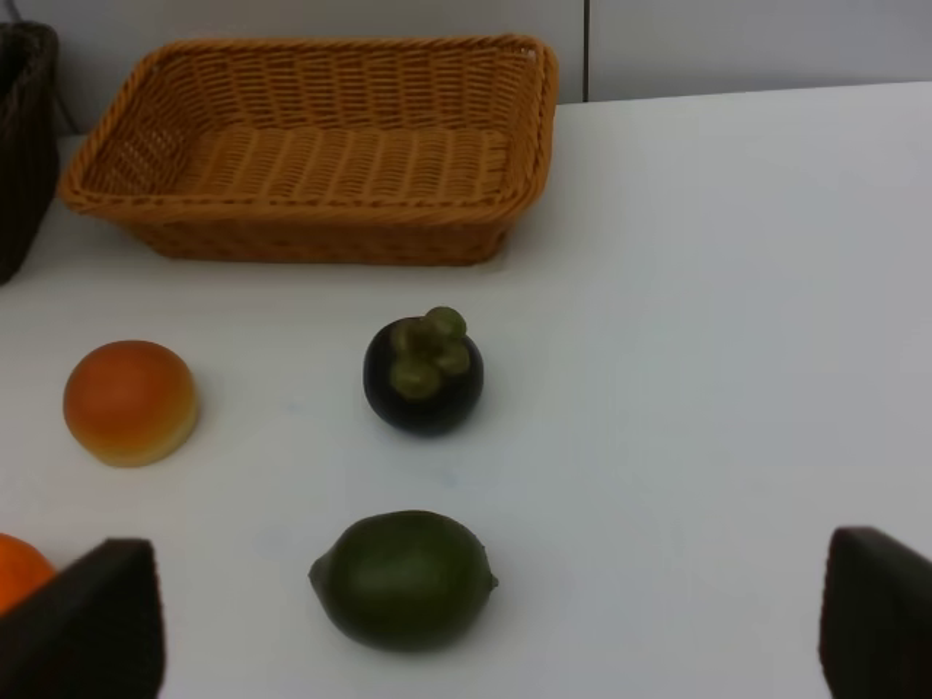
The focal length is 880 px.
Question: To center the green fruit at pixel 404,577 on the gripper's axis, what sideways and vertical motion is required?
Answer: Left by 2.3cm / down by 15.1cm

Question: Advance the TCP 12cm along its approach direction: would it remain short of the green fruit at pixel 404,577?
Answer: Yes

